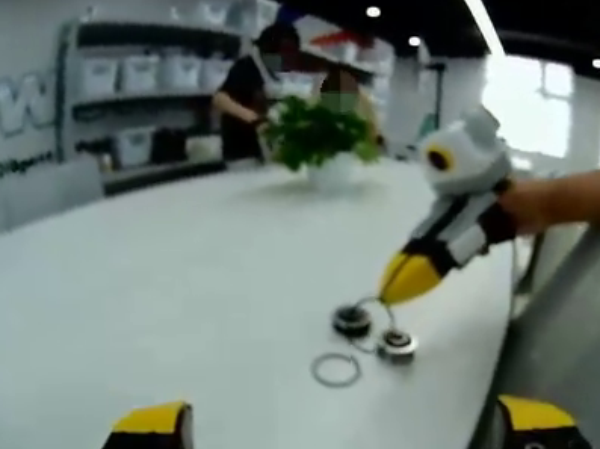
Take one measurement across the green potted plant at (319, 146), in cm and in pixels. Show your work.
Actual span ≈ 19.9 cm
Edge pixels: (306, 167), (342, 110)
Apparent span = √((342 - 306)² + (167 - 110)²) = 67 px
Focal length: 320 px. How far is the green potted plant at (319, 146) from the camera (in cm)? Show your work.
Distance from the camera = focal length × actual span / apparent span = 320 × 19.9 / 67 = 95.0 cm
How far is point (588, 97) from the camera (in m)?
3.272
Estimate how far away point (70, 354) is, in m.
0.258
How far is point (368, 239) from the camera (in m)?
0.617
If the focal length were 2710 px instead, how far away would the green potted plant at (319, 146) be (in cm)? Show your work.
Distance from the camera = focal length × actual span / apparent span = 2710 × 19.9 / 67 = 804.9 cm
